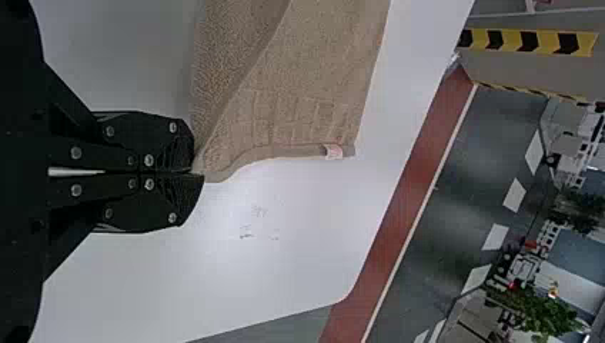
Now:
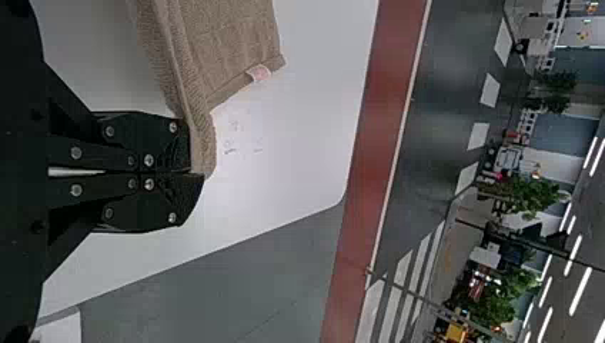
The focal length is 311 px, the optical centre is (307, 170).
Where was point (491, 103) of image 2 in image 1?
[514, 208]
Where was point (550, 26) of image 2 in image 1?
[583, 147]
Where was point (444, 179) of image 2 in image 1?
[454, 275]
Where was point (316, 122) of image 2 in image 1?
[340, 216]
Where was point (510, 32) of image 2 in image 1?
[542, 144]
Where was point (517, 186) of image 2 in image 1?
[530, 301]
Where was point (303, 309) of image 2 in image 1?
out of view
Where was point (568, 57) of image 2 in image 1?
[599, 181]
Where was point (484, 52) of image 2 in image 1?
[514, 158]
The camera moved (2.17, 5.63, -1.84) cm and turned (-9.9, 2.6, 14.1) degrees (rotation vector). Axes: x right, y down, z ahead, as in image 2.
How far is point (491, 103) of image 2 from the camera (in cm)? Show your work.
Match in image 1: (514, 208)
Lens distortion: small
With the camera's turn undone = (514, 208) rotated by (9.9, -2.6, -14.1) degrees = (492, 106)
Parallax in y = 106 - 103 = 3 px, too small to triangulate
Depth by eye ≈ 690.9 cm
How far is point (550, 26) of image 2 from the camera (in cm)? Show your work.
Match in image 1: (583, 147)
Lens distortion: small
With the camera's turn undone = (583, 147) rotated by (9.9, -2.6, -14.1) degrees = (550, 28)
Parallax in y = 28 - 26 = 2 px, too small to triangulate
Depth by eye ≈ 674.9 cm
